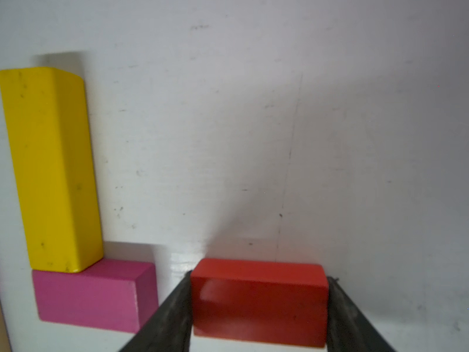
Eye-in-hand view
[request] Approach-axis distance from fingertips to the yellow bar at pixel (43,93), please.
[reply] Close to 1.2 in.
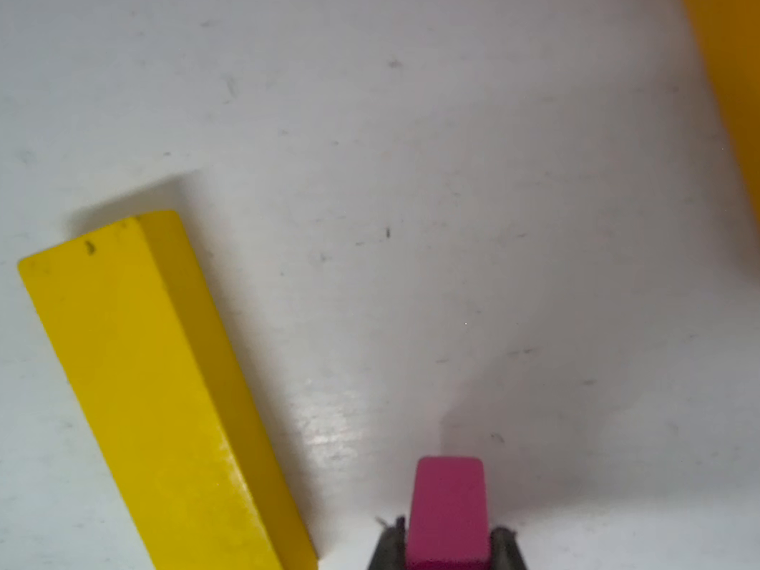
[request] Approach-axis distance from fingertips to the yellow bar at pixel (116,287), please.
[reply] Close to 1.0 in.
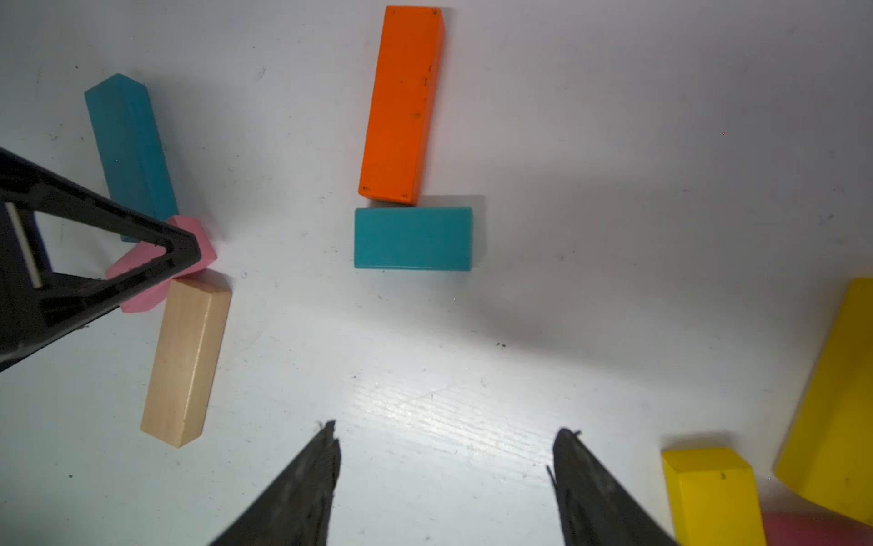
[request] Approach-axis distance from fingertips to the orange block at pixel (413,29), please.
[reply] Close to 4.7 in.
